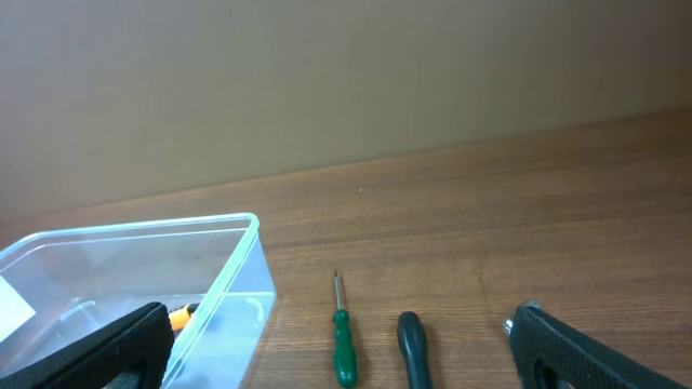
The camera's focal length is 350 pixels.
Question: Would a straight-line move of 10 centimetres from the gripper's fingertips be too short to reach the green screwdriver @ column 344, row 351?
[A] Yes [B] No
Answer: A

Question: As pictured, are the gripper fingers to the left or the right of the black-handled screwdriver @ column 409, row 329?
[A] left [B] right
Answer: A

